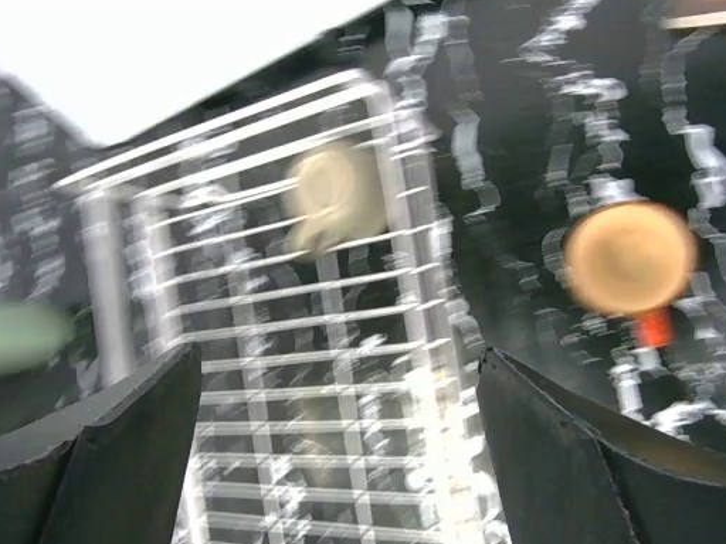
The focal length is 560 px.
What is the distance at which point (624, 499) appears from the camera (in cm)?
7.1

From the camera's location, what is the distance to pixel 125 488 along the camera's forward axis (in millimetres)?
94

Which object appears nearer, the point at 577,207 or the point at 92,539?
the point at 92,539

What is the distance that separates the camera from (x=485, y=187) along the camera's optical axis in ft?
1.36

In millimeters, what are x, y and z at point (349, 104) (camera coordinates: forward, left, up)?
(467, 12, 140)

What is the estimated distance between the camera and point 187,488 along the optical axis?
54.4 centimetres

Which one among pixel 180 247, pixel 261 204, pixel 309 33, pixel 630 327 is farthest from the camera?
pixel 180 247

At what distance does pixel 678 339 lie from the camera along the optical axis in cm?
35.5

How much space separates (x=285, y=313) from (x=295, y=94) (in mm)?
194

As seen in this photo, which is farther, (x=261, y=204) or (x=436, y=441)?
(x=261, y=204)

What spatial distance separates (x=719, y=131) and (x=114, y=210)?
21.67 inches

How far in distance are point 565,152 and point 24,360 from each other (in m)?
0.57

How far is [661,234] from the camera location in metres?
0.31

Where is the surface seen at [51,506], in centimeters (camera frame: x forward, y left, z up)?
(7.1, 4.1, -3.1)

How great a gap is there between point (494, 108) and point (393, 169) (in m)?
0.09

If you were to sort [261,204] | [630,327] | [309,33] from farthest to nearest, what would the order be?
[261,204] > [309,33] > [630,327]

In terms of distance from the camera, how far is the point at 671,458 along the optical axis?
7.6 centimetres

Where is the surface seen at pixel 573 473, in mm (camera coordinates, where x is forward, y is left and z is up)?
(87, -33, -32)

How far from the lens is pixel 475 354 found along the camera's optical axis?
41.4 cm

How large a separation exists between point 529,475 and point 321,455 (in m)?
0.39

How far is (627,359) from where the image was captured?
1.207 feet

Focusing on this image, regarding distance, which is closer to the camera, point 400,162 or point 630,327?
point 630,327

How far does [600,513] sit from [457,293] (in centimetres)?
34.6
